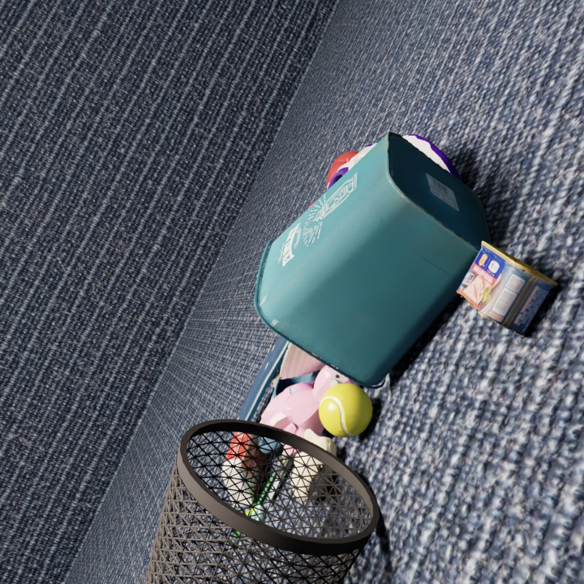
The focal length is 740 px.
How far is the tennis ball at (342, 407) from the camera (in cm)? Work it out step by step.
Endpoints: (318, 410), (373, 410)
Real size ≈ 6.6 cm
Apparent size = 373 − 318 = 55 px
Depth = focal length × real size / apparent size = 740 × 6.6 / 55 = 88.8 cm
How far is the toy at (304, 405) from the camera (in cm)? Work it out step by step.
Endpoints: (325, 365), (287, 431)
Real size ≈ 10.5 cm
Apparent size = √((325 − 287)² + (431 − 365)²) = 76 px
Depth = focal length × real size / apparent size = 740 × 10.5 / 76 = 102.2 cm
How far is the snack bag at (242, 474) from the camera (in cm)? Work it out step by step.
Endpoints: (251, 434), (232, 501)
Real size ≈ 10.9 cm
Apparent size = √((251 − 232)² + (501 − 434)²) = 70 px
Depth = focal length × real size / apparent size = 740 × 10.9 / 70 = 115.2 cm
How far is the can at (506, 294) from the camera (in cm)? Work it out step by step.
Endpoints: (468, 270), (539, 309)
Real size ≈ 7.6 cm
Apparent size = √((539 − 468)² + (309 − 270)²) = 81 px
Depth = focal length × real size / apparent size = 740 × 7.6 / 81 = 69.4 cm
